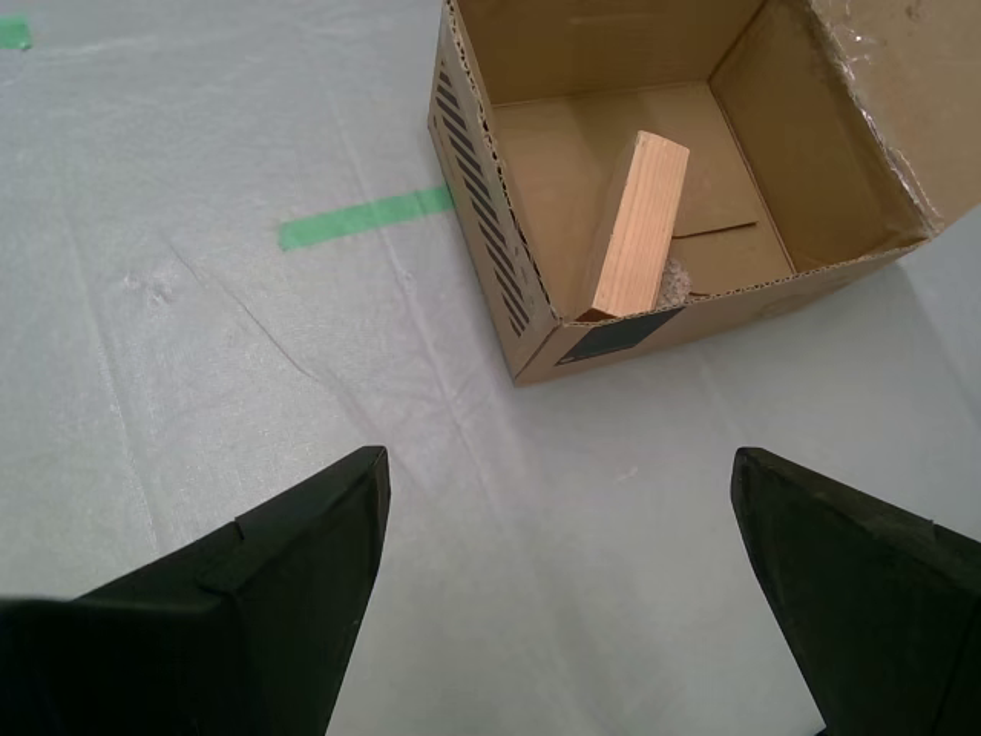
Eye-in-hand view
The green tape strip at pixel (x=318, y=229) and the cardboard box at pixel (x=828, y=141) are 13.0 inches apart.
